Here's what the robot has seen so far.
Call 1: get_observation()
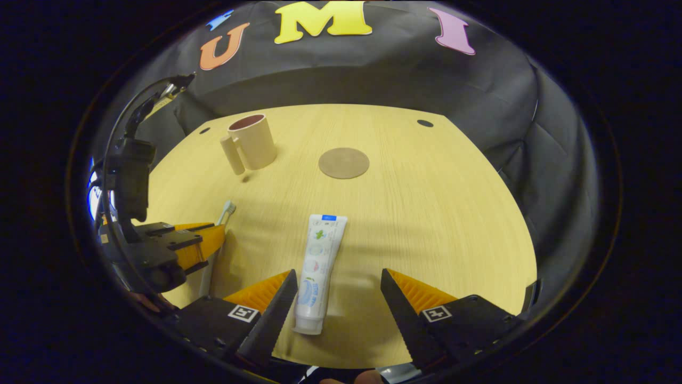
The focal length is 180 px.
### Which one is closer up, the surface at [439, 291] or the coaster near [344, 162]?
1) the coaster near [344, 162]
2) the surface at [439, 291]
2)

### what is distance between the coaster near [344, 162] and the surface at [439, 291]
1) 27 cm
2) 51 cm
1)

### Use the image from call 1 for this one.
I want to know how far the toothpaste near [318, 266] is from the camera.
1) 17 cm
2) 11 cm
1)

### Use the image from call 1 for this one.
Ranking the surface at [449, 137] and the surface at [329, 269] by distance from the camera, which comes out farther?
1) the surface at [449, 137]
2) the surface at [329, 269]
1)

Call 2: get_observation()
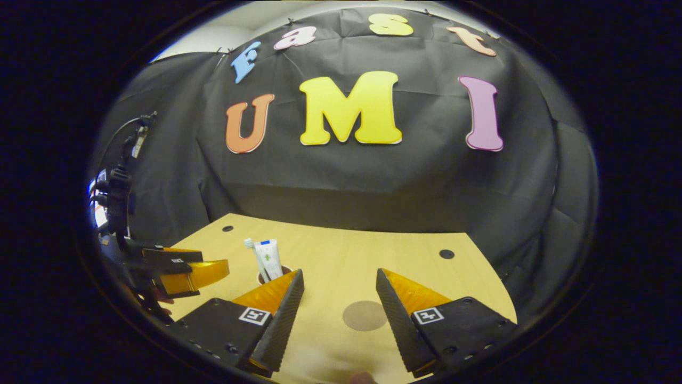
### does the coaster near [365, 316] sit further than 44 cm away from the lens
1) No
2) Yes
1)

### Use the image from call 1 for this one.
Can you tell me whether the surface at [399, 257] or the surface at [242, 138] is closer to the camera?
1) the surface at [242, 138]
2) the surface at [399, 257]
2)

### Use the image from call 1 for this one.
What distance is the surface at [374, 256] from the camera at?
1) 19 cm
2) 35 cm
1)

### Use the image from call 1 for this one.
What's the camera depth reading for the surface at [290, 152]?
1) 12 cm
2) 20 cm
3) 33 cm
3)

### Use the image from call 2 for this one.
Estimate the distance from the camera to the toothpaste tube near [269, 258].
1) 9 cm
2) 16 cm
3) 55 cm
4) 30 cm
4)

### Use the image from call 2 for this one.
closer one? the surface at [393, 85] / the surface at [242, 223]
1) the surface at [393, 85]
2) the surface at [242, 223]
1)

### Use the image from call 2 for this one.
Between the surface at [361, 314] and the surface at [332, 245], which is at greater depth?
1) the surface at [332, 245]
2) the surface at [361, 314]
1)

